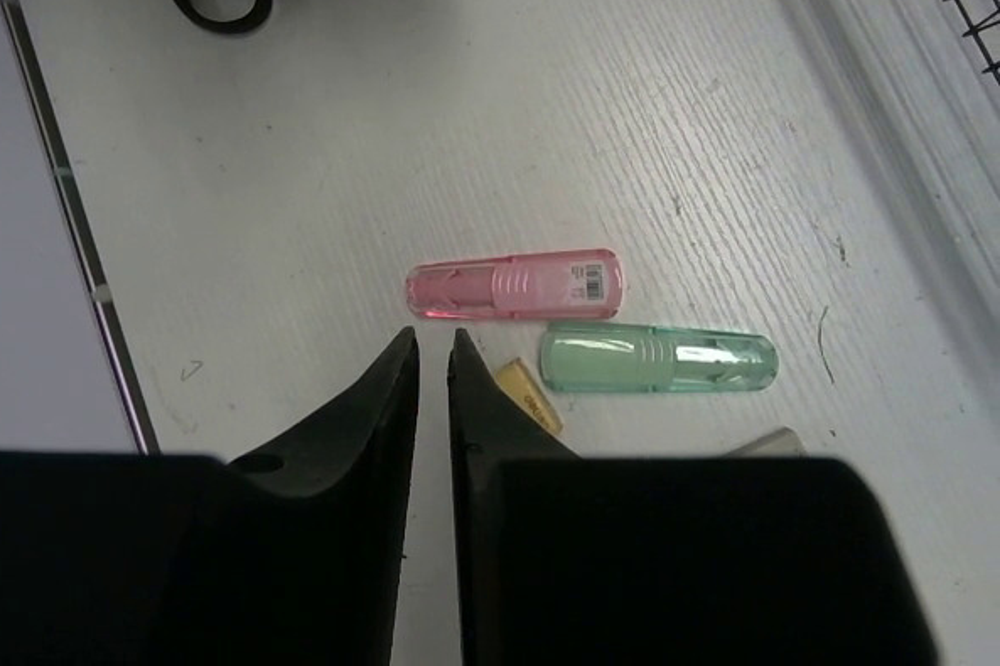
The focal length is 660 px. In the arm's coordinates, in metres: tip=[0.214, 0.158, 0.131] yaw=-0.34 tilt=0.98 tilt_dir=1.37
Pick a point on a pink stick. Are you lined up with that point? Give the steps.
Pink stick: at (515, 285)
Going straight down, the gripper lands at: (502, 337)
Gap right in the picture ≈ 0.007 m
Gap up in the picture ≈ 0.020 m
Picture right, in the arm's axes = (cos(yaw), sin(yaw)) = (cos(-0.34), sin(-0.34)) = (0.943, -0.333)
Picture up, in the arm's axes = (-sin(yaw), cos(yaw)) = (0.333, 0.943)
Move = gap right · picture right + gap up · picture up = 0.007 · (0.943, -0.333) + 0.020 · (0.333, 0.943) = (0.013, 0.017) m
Target = tip + move = (0.214, 0.158) + (0.013, 0.017) = (0.227, 0.175) m
Distance to move = √(0.013² + 0.017²) = 0.021 m
Lined up (within 0.02 m)? 0.021 ≥ 0.02, so no
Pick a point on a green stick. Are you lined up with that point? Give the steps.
Green stick: at (656, 359)
Going straight down, the gripper lands at: (502, 337)
Gap right in the picture ≈ 0.059 m
Gap up in the picture ≈ -0.007 m
Picture right, in the arm's axes = (cos(yaw), sin(yaw)) = (cos(-0.34), sin(-0.34)) = (0.943, -0.333)
Picture up, in the arm's axes = (-sin(yaw), cos(yaw)) = (0.333, 0.943)
Move = gap right · picture right + gap up · picture up = 0.059 · (0.943, -0.333) + (-0.007) · (0.333, 0.943) = (0.053, -0.026) m
Target = tip + move = (0.214, 0.158) + (0.053, -0.026) = (0.267, 0.132) m
Distance to move = √(0.053² + (-0.026)²) = 0.059 m
Lined up (within 0.02 m)? 0.059 ≥ 0.02, so no
